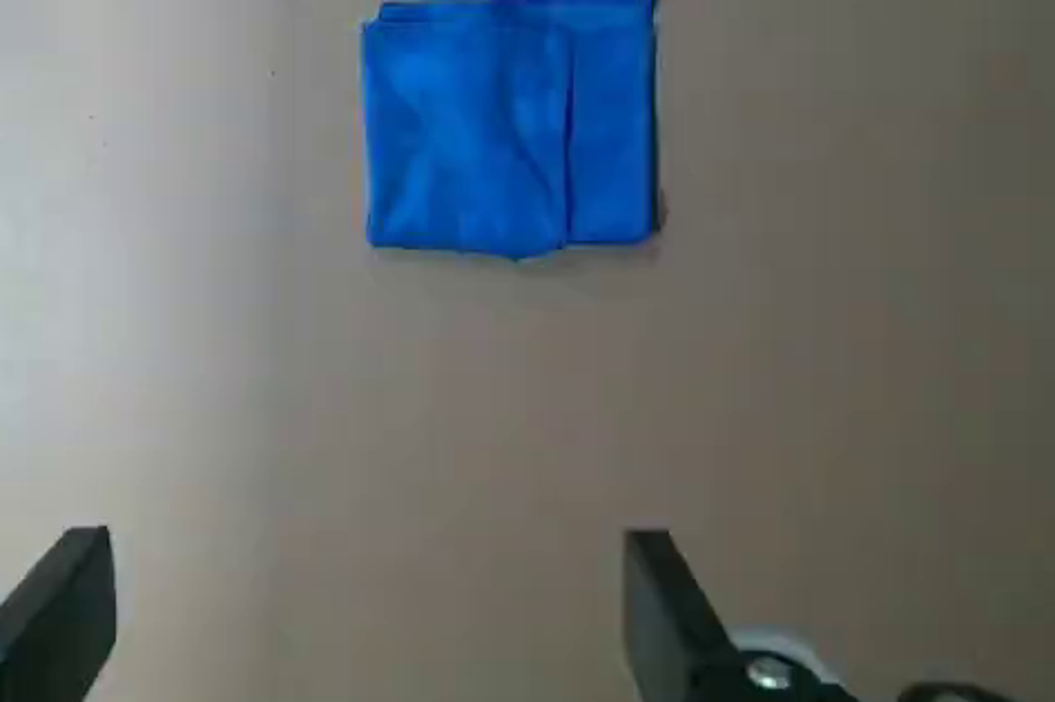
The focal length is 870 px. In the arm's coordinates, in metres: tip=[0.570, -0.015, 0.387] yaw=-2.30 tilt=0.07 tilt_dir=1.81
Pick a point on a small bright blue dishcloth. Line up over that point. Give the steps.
Small bright blue dishcloth: pixel (511, 108)
Where the gripper would land: (434, 219)
Offset right in the image ≈ 0.046 m
Offset up in the image ≈ 0.066 m
Image right, in the arm's axes = (cos(yaw), sin(yaw)) = (cos(-2.30), sin(-2.30)) = (-0.666, -0.746)
Image up, in the arm's axes = (-sin(yaw), cos(yaw)) = (0.746, -0.666)
Move = offset right × image right + offset up × image up = 0.046 × (-0.666, -0.746) + 0.066 × (0.746, -0.666) = (0.019, -0.078) m
New position = tip + move = (0.570, -0.015) + (0.019, -0.078) = (0.589, -0.093) m
Length of the move = √(0.019² + (-0.078)²) = 0.080 m
Lined up before the move (within 0.02 m)? 0.080 ≥ 0.02, so no
